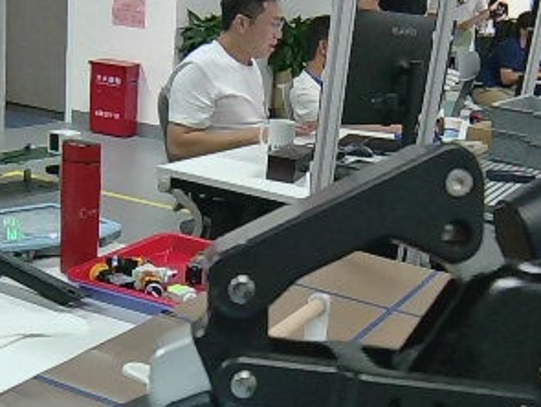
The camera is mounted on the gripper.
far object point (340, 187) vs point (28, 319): Point (28, 319)
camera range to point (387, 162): 19 centimetres
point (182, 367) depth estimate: 17 centimetres
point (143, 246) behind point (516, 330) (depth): 135 centimetres
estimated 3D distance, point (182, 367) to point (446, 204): 6 centimetres
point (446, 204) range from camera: 18 centimetres
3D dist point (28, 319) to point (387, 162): 112 centimetres
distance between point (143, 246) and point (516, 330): 138 centimetres
